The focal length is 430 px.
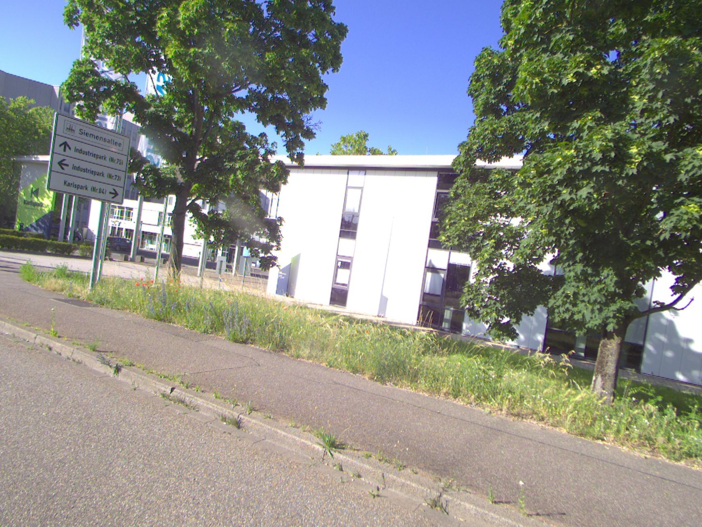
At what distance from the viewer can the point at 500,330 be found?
29.6ft

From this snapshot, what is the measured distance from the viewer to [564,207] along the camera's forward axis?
5747mm

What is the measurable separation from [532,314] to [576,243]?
3829 mm

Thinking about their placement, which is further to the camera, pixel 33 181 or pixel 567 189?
pixel 33 181

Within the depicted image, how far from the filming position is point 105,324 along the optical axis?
7.68 m

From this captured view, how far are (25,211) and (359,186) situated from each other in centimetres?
4056

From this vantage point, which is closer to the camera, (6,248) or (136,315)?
(136,315)

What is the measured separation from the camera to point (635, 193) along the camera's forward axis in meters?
7.04

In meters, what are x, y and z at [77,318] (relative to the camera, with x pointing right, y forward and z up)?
(-5.07, 7.88, -0.97)

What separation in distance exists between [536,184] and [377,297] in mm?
18028

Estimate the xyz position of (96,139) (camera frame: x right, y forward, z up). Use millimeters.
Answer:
(-6488, 10981, 3034)

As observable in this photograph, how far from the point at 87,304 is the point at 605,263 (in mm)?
11201

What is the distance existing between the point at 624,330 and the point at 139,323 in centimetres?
912

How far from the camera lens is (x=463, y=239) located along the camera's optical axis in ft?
30.1

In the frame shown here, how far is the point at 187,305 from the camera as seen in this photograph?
336 inches

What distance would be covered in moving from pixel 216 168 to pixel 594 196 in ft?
36.2

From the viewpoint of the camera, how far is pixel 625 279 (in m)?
7.59

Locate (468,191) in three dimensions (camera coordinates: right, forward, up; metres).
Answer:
(2.85, 10.60, 1.67)

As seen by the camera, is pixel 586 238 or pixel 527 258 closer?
pixel 586 238

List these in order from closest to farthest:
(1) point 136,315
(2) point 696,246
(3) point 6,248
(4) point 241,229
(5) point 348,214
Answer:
1. (2) point 696,246
2. (1) point 136,315
3. (4) point 241,229
4. (5) point 348,214
5. (3) point 6,248

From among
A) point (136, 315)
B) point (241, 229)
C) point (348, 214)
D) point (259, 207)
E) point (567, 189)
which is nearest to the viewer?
point (567, 189)

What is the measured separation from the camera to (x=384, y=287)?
23250 mm

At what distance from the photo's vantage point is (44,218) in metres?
44.4
